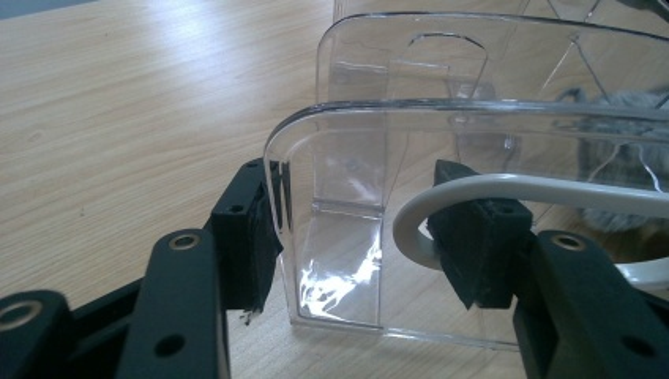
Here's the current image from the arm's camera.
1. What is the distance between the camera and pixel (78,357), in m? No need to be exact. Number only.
0.06
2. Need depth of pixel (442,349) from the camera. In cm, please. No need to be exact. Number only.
17
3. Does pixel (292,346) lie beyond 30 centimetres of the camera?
no
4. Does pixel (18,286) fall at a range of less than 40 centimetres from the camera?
yes
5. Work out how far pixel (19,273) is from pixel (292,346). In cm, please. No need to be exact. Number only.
16
